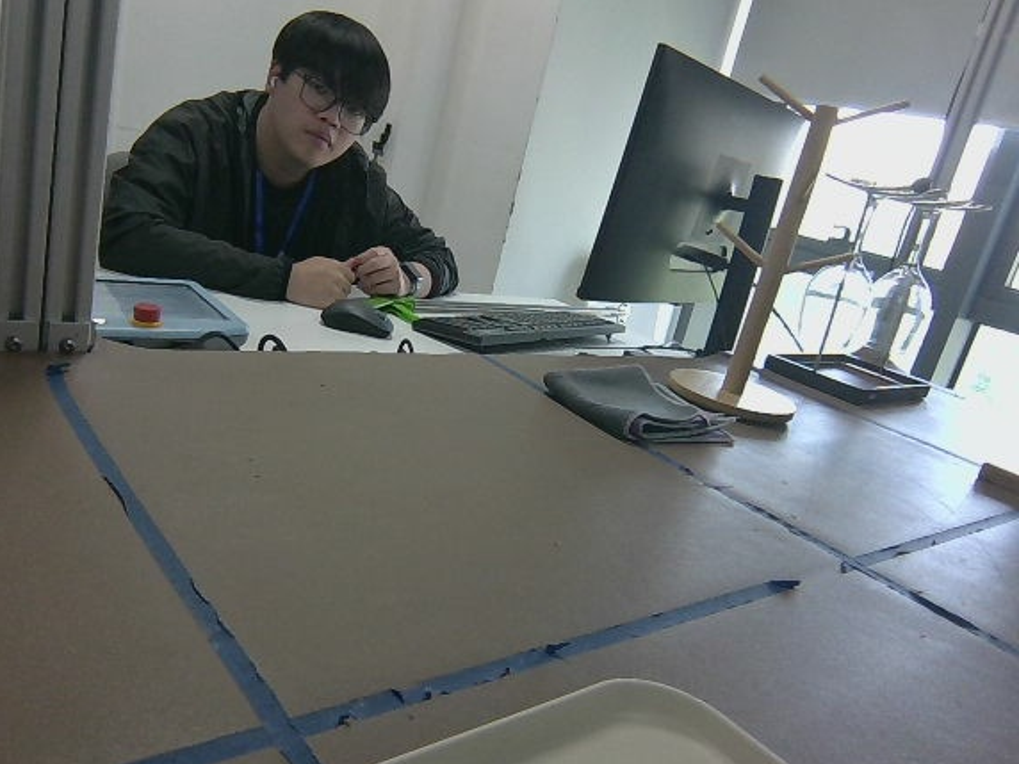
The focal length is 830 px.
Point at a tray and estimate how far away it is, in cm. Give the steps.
Pixel: (847, 378)
Edge pixels: (782, 354), (915, 401)
Size in the image = sqrt((915 - 782)^2 + (401 - 354)^2) = 141 px
Actual size: about 17.3 cm
Distance from the camera = focal length * actual size / size in the image = 830 * 17.3 / 141 = 101.8 cm
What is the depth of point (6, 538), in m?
0.351
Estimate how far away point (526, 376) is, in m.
0.777
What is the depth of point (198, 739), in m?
0.268
